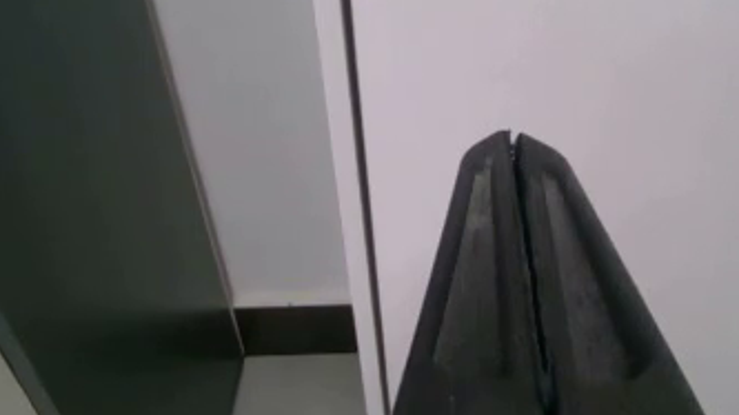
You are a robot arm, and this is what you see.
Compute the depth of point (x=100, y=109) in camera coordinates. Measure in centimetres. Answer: 45.7
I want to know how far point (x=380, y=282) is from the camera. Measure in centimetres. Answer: 33.6
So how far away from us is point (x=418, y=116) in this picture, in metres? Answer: 0.277
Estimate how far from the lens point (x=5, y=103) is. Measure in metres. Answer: 0.362
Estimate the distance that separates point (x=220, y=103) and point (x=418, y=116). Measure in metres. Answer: 0.333
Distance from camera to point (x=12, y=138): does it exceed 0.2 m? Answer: yes
